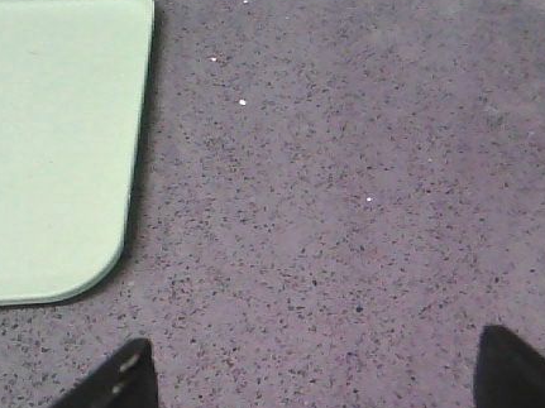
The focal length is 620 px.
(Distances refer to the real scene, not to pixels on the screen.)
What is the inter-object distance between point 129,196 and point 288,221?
0.089 meters

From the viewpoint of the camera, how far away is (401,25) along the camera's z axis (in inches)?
17.58

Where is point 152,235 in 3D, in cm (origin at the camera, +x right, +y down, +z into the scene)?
(-6.5, 1.7, 34.4)

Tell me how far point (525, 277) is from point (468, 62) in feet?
0.559

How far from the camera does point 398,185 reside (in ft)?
1.167

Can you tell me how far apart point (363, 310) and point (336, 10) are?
0.249m

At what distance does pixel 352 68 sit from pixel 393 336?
0.199 m

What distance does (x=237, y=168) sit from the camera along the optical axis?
0.371 metres

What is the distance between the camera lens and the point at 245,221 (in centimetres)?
34.7

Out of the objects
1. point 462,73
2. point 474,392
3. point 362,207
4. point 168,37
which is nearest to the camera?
point 474,392

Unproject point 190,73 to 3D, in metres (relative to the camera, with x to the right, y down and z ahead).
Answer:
(-0.055, -0.088, 0.426)

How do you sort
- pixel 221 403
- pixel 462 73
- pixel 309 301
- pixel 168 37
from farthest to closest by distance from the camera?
pixel 168 37 → pixel 462 73 → pixel 309 301 → pixel 221 403

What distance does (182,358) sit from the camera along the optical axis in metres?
0.299

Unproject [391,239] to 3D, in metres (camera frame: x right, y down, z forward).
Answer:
(0.064, 0.019, 0.333)

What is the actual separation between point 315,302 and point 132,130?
0.156 m

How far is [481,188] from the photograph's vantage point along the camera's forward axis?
35.0cm

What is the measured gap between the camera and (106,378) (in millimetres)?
97

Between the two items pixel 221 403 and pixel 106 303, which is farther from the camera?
pixel 106 303

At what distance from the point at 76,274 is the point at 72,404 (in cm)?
24.5

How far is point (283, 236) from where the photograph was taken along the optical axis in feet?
1.110

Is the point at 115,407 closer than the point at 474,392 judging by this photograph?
Yes

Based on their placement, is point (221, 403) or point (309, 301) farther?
point (309, 301)

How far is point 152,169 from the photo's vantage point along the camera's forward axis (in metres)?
0.374
